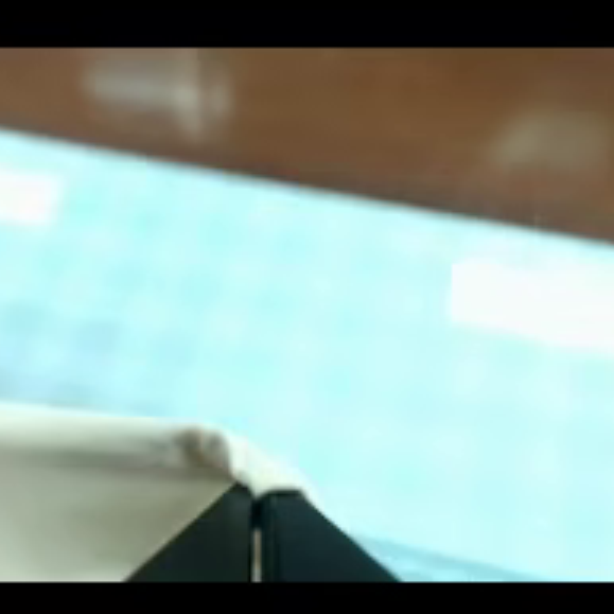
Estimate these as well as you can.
Compute the depth of point (x=408, y=281) in camera coordinates. Use mm.
762 millimetres
Compute the depth of point (x=179, y=237) in camera coordinates. Use mm.
772 millimetres
Compute the depth of point (x=606, y=179) in camera coordinates. Use mm.
850 millimetres
